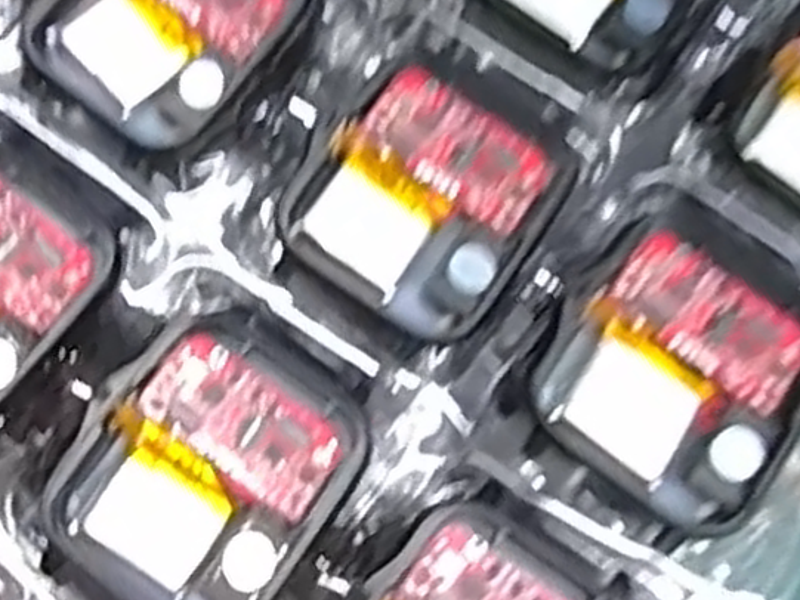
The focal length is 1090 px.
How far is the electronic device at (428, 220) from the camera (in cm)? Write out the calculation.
Edges: (484, 81), (337, 288)
True size ~ 4.1 cm
Size in pixels = sqrt((484 - 337)**2 + (288 - 81)**2) = 254 px
Distance = focal length * true size / size in pixels = 1090 * 4.1 / 254 = 17.6 cm
